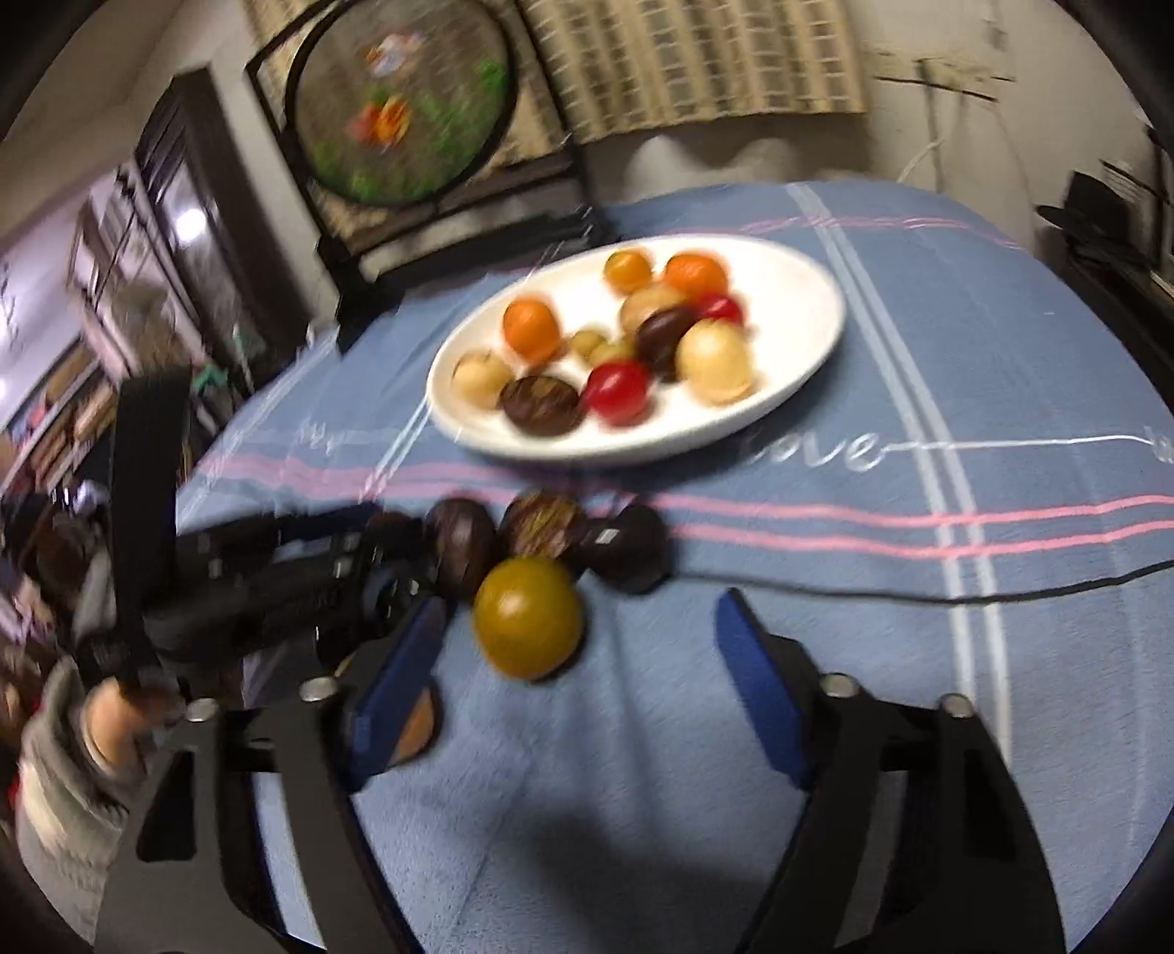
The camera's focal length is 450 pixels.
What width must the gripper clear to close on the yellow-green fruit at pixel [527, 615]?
3.7 centimetres.
